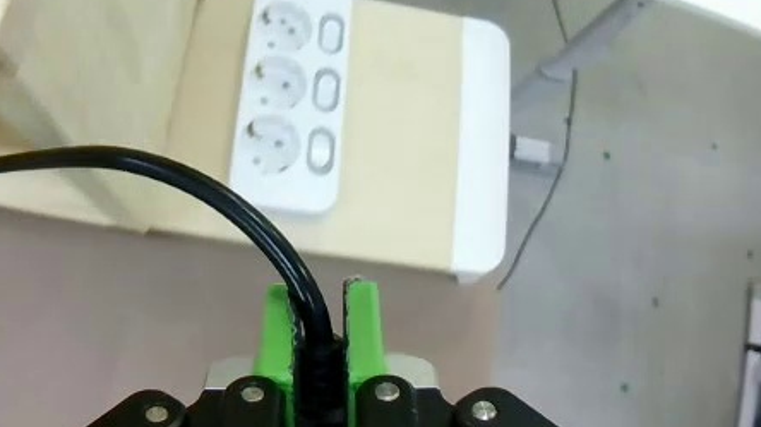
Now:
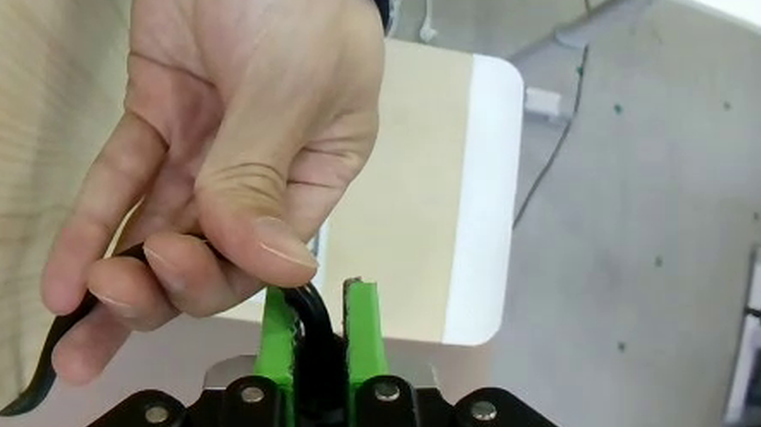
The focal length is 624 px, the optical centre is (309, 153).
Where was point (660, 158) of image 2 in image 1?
[651, 201]
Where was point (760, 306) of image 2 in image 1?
[760, 340]
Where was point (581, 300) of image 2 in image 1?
[581, 342]
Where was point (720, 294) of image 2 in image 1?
[719, 330]
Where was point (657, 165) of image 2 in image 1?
[648, 208]
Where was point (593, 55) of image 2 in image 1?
[579, 104]
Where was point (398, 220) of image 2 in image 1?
[404, 152]
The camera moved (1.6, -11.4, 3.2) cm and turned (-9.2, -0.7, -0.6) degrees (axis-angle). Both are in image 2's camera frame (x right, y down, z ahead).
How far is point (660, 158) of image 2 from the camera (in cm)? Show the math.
In image 1: (651, 201)
Lens distortion: too large to triangulate
Depth by eye ≈ 144.0 cm
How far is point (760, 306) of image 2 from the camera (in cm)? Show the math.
In image 1: (760, 340)
Lens distortion: too large to triangulate
Depth by eye ≈ 140.3 cm
